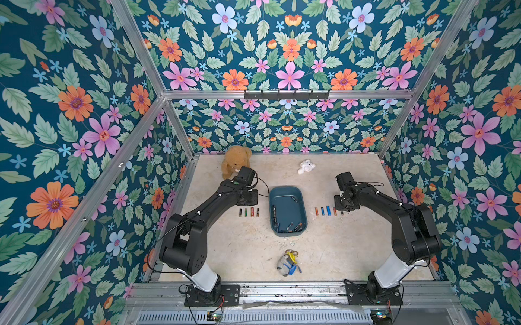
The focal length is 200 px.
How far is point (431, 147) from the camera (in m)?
0.88
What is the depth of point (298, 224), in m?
0.93
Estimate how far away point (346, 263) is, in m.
0.84
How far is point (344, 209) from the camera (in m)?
0.86
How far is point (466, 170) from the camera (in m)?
0.72
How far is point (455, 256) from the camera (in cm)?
76.4
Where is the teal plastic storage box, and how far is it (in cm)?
(288, 211), 97.5 cm
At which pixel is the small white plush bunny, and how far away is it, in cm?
(306, 165), 111.9 cm
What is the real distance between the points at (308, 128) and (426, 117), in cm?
54.9
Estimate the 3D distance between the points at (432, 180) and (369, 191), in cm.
44.1
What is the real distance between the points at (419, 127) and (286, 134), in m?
0.66
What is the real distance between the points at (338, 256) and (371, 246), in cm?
15.9
